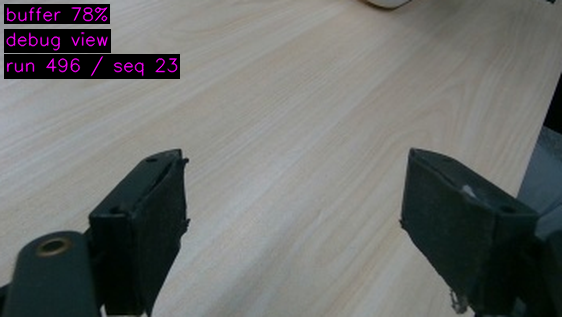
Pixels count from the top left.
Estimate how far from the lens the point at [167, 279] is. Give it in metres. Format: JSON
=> {"value_m": 0.150}
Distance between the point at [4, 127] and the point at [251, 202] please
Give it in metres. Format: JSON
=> {"value_m": 0.144}
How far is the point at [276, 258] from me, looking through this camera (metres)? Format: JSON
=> {"value_m": 0.165}
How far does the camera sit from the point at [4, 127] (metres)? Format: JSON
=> {"value_m": 0.184}
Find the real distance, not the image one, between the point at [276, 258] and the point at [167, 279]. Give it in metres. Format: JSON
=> {"value_m": 0.050}
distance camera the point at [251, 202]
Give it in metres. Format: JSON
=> {"value_m": 0.182}
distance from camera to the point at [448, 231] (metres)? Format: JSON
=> {"value_m": 0.082}
